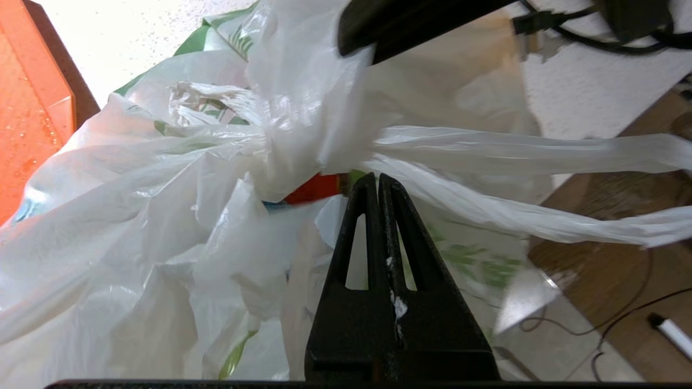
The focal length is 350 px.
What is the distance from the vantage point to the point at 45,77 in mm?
350

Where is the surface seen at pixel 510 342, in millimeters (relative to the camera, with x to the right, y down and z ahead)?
(483, 424, 1018)

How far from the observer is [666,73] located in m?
0.301

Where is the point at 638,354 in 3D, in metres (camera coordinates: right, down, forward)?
(0.837, 0.449, 0.990)

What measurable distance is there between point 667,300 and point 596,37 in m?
1.108

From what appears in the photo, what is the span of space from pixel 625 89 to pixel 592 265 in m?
0.977

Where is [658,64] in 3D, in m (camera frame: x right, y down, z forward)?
(0.274, -0.116, 0.304)

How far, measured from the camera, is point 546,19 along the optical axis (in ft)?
1.044

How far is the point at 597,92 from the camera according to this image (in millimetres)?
300

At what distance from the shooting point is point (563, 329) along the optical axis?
3.354 feet

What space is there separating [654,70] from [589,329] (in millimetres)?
979

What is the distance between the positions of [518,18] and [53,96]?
449mm

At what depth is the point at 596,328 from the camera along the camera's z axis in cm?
101.7

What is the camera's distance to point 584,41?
1.035 ft

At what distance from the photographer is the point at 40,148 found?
323mm

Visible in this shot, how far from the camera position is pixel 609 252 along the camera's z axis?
107.7 cm

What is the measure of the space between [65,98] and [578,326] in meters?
1.268

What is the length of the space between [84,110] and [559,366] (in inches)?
48.24
